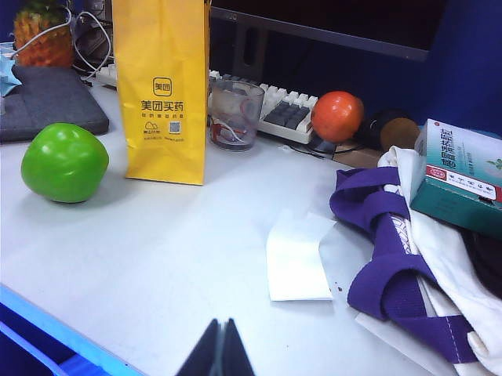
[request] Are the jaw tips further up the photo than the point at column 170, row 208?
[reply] no
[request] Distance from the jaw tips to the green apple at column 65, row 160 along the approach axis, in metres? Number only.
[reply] 0.242
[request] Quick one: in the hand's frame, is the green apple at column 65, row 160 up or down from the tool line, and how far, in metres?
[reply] 0.077 down
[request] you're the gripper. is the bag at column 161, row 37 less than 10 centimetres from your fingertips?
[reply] no
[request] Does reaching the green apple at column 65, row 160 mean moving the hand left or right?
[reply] left
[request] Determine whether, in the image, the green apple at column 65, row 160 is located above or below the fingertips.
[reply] above
